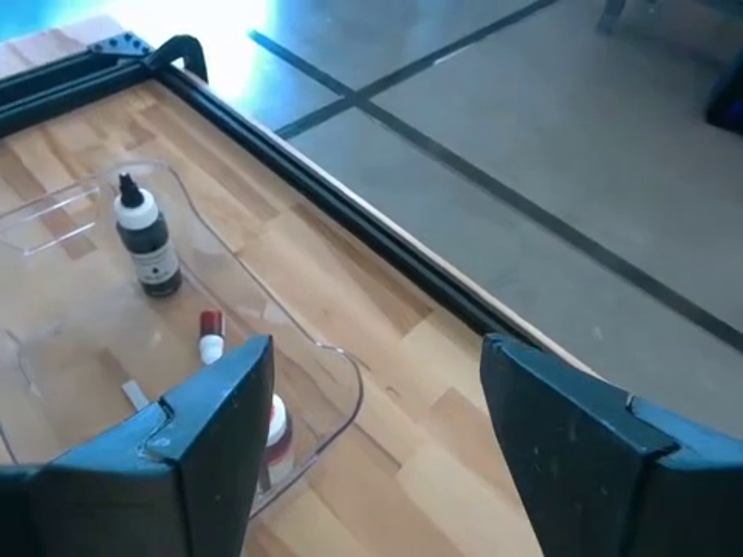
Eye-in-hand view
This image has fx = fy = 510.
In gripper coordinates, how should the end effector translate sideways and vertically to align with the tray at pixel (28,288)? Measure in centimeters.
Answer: left 27.3 cm, down 9.9 cm
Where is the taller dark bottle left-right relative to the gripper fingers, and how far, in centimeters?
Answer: left 15.3 cm
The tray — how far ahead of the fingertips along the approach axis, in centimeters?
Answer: 29.1 cm
